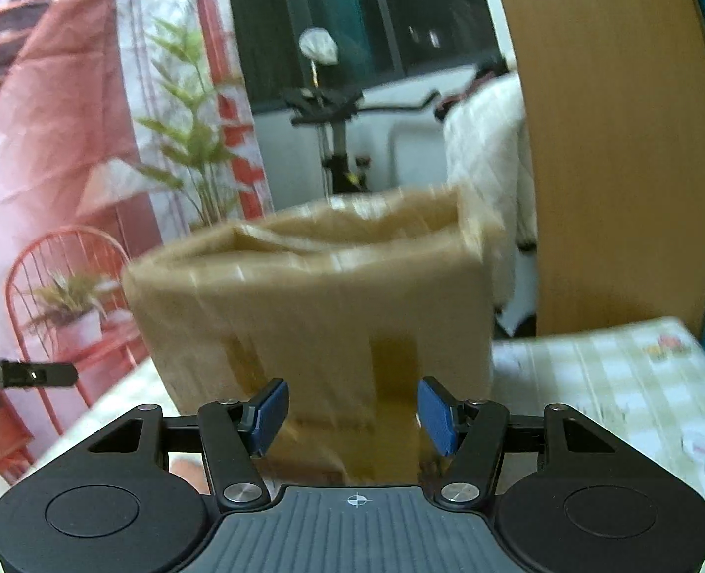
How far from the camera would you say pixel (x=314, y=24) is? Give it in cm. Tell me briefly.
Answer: From where the picture was taken, pixel (x=314, y=24) is about 155.6cm away.
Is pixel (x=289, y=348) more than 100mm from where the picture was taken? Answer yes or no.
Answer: yes
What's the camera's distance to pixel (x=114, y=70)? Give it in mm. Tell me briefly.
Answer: Relative to the camera, pixel (x=114, y=70) sits at a depth of 756mm.
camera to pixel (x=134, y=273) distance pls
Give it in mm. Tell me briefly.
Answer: From the lens, pixel (x=134, y=273) is about 269mm away.
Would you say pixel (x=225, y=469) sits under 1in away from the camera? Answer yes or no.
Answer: no
